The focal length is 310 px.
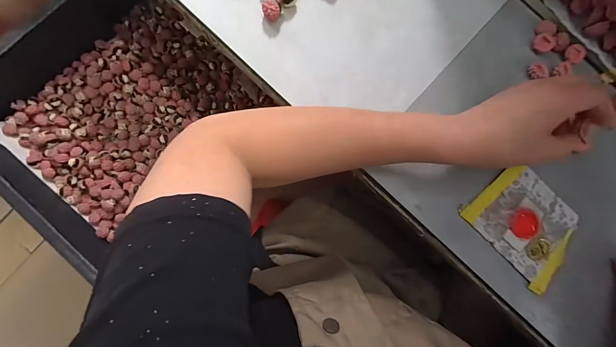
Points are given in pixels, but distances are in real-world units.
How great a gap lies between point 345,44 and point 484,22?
6.30 inches

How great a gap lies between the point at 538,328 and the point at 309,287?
250 millimetres

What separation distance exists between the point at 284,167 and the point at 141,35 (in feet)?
1.683

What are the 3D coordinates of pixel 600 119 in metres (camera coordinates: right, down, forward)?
(0.248, -0.046, 0.261)

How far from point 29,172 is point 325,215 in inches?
20.50

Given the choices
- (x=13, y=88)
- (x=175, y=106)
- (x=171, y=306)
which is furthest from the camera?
(x=13, y=88)

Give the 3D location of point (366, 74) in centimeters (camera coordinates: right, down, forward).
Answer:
(6.3, -10.7, 33.2)

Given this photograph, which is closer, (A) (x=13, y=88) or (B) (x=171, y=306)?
(B) (x=171, y=306)

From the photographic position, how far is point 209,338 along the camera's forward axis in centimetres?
13.8

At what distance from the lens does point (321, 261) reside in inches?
14.19

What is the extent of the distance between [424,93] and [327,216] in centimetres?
21.1

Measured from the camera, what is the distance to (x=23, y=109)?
22.12 inches

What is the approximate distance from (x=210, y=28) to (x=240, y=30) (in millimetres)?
31

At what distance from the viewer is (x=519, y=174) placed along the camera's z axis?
32.5cm

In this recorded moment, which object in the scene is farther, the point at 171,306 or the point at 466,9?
the point at 466,9

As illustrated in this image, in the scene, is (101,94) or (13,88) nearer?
(101,94)

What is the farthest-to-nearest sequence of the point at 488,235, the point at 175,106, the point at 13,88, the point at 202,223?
1. the point at 13,88
2. the point at 175,106
3. the point at 488,235
4. the point at 202,223

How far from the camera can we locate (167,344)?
0.125 metres

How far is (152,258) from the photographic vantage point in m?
0.155

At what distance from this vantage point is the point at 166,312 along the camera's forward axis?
13.6 centimetres

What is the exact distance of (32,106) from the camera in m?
0.570

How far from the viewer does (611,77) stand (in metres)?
0.334

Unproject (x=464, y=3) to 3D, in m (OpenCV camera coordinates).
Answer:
(0.174, -0.188, 0.341)
